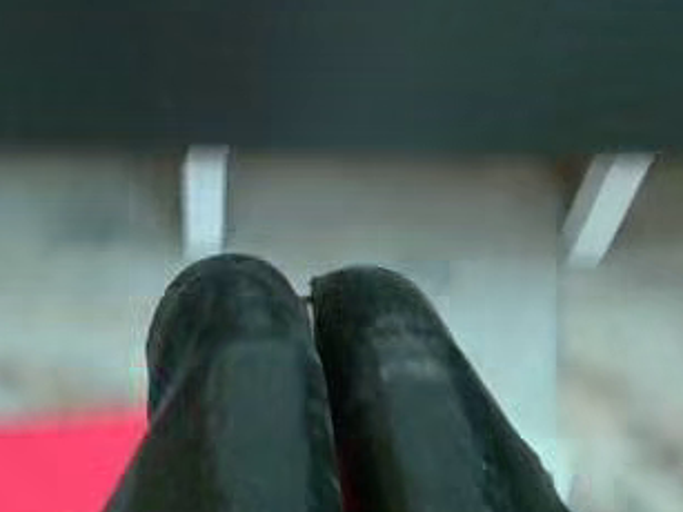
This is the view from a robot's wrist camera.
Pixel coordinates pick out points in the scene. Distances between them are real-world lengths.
Measure the straight-line distance from pixel <646, 361> to pixel <619, 321>.
Answer:
Around 4.9 cm.
Report the depth value at pixel <539, 201>.
Answer:
Around 101.7 cm.
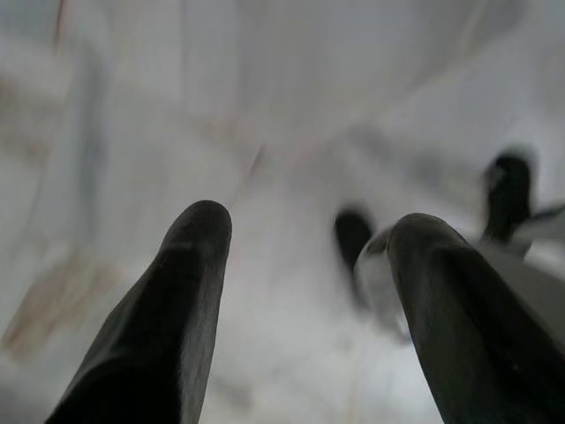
Measure the straight-line distance from pixel <455, 44> to pixel <184, 190>.
Answer:
Around 53.2 cm.
Report the depth value at pixel <421, 88>.
Answer:
Around 61.1 cm.
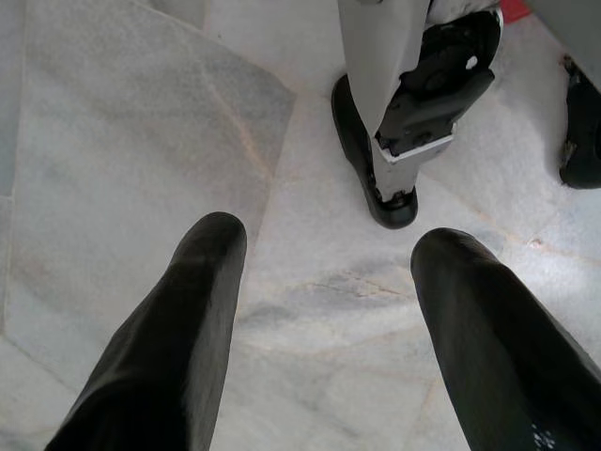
Measure the straight-line distance from pixel <10, 383> to pixel <148, 61>.
Answer:
Around 56.0 cm.
Report the depth value at pixel <148, 61>.
Answer:
Around 47.5 cm.
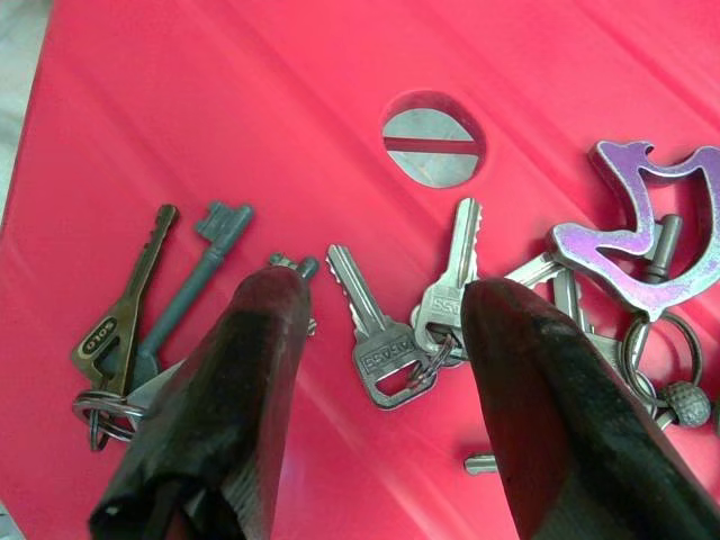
Measure the straight-line distance from pixel <563, 244> to pixel <650, 216>.
Answer:
Around 2.7 cm.
Report the depth value at pixel <78, 102>.
Answer:
Around 14.1 cm.
